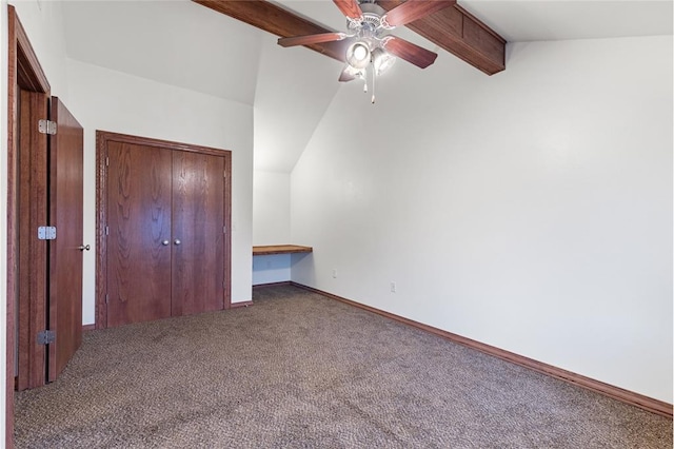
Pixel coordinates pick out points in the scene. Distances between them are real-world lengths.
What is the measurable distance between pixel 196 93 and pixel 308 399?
3474mm

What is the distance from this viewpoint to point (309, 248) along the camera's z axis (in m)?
5.34

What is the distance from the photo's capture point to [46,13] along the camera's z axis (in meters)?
2.38

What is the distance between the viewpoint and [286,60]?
154 inches

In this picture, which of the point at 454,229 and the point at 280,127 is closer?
the point at 454,229

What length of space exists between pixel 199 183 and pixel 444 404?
338 cm

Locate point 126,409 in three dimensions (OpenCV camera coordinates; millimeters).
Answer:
(-1273, 1120, 2090)

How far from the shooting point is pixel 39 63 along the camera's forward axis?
2129mm

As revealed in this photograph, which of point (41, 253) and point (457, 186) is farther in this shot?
point (457, 186)

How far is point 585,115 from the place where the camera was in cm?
249

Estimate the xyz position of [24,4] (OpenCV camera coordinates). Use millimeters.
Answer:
(-1637, -1151, 1809)

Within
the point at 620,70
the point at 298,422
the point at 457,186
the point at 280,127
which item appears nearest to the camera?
the point at 298,422

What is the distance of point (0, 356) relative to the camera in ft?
4.60

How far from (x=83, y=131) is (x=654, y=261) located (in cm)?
470

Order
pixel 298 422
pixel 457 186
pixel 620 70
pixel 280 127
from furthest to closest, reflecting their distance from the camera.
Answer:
pixel 280 127
pixel 457 186
pixel 620 70
pixel 298 422

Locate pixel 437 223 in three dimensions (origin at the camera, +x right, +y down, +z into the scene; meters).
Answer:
(1.03, -0.01, 3.53)

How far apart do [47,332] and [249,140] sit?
9.40ft

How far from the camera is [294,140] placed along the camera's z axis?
17.0ft

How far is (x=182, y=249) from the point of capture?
3.97 metres

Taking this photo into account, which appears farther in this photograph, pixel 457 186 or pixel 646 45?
pixel 457 186

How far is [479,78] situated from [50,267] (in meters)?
3.72

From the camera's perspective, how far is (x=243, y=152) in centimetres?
438

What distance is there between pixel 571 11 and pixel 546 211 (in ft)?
4.44
